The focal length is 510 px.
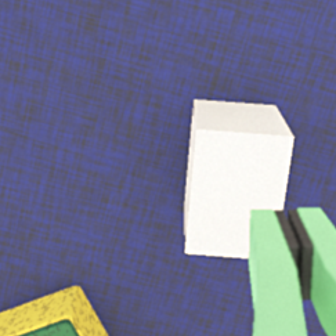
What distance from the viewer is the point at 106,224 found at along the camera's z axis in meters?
0.331

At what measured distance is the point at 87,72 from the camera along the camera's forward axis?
0.949 ft

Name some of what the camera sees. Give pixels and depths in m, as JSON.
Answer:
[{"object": "block", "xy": [233, 173], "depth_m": 0.259}]

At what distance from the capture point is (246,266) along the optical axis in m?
0.342

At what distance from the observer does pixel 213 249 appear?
278 millimetres

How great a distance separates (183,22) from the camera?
27.6cm

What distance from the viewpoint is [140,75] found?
0.289 metres
